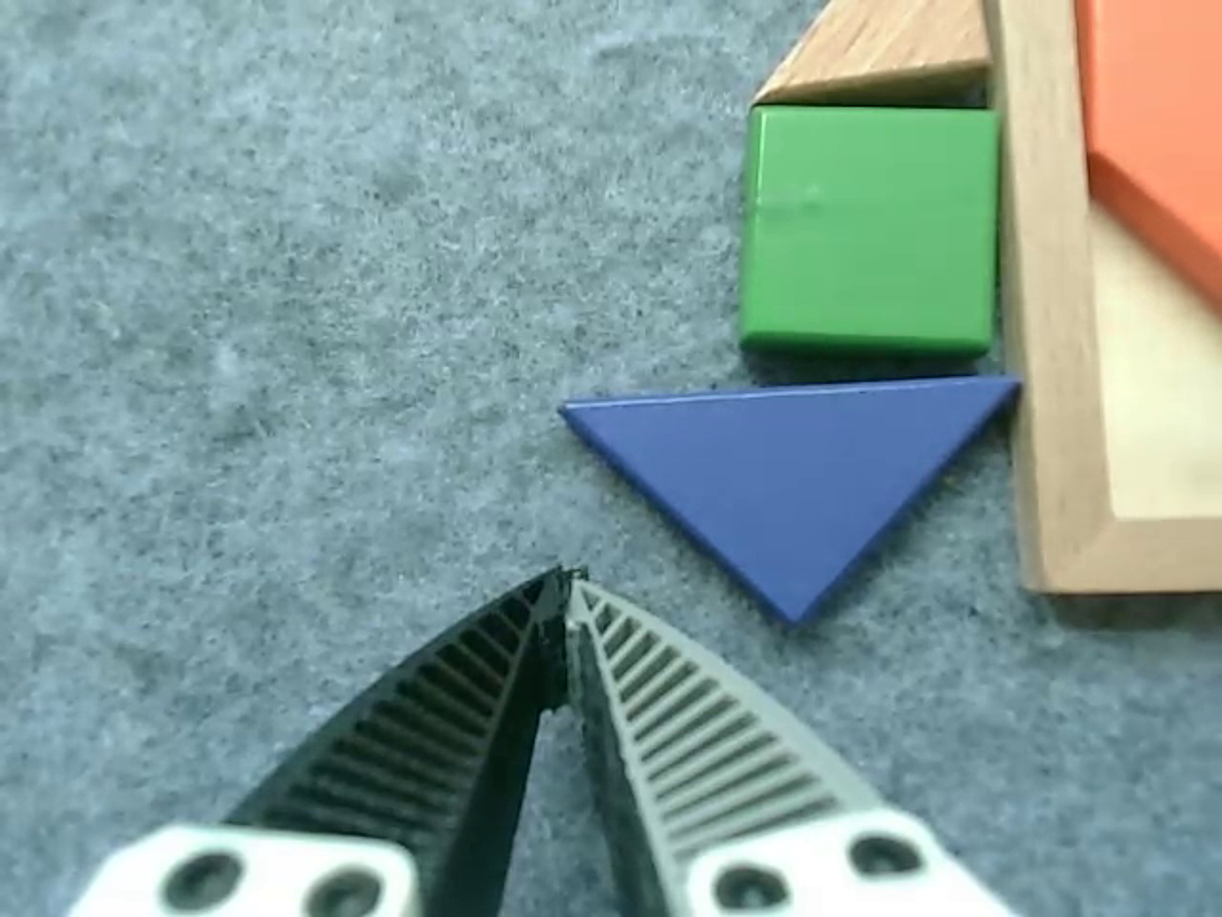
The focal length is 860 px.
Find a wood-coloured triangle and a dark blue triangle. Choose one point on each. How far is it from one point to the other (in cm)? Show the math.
Wood-coloured triangle: at (890, 56), depth: about 11.9 cm
Dark blue triangle: at (802, 467), depth: about 11.6 cm
Difference in the image plane: about 5.8 cm
Depth difference = 11.9 - 11.6 = 0.3 cm
Straight-line distance = sqrt(difference in the image plane^2 + depth difference^2) = sqrt(5.8^2 + 0.3^2) = 5.8 cm
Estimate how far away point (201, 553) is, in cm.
13.1
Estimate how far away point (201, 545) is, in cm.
13.2
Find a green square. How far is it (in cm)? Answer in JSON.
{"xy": [871, 226], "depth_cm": 11.7}
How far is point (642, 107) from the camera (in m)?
0.131
